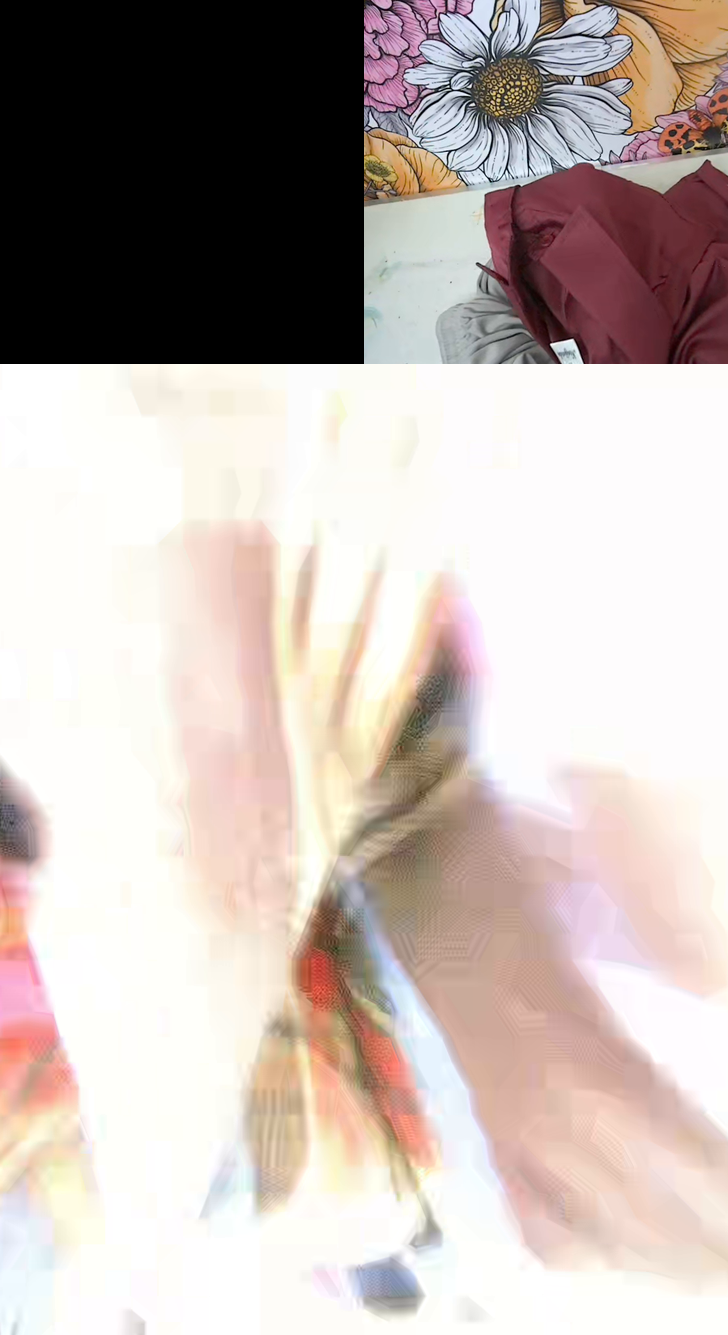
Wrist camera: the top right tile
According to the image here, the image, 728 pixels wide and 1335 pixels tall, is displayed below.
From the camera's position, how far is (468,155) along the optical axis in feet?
2.006

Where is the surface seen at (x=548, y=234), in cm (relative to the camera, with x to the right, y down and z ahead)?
(0.4, 4.0, 30.0)

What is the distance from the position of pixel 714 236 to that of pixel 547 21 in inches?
11.33

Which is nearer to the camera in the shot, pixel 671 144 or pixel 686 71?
pixel 686 71

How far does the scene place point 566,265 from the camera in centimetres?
26.7

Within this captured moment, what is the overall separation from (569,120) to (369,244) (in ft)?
1.148

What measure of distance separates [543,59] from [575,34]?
50 millimetres

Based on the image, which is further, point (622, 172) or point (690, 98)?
point (622, 172)

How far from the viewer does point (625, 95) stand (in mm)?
490

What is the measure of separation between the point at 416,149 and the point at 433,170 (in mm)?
44

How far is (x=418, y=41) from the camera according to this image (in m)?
0.499

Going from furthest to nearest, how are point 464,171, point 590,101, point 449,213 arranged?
point 464,171 > point 449,213 > point 590,101

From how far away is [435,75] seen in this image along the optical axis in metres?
0.527

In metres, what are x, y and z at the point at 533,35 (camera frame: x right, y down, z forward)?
(-0.012, -0.157, 0.462)

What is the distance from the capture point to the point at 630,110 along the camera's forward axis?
502mm

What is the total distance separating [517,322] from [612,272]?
15.6 cm

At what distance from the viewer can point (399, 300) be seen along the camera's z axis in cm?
50.9

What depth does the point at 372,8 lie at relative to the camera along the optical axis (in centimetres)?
48.4

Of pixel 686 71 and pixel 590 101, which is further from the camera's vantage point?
pixel 590 101

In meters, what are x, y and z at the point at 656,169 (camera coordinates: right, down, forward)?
(0.150, -0.013, 0.500)

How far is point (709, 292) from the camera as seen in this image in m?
0.273

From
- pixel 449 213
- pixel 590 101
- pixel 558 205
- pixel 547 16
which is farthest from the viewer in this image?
pixel 449 213

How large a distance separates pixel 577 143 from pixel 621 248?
288 mm
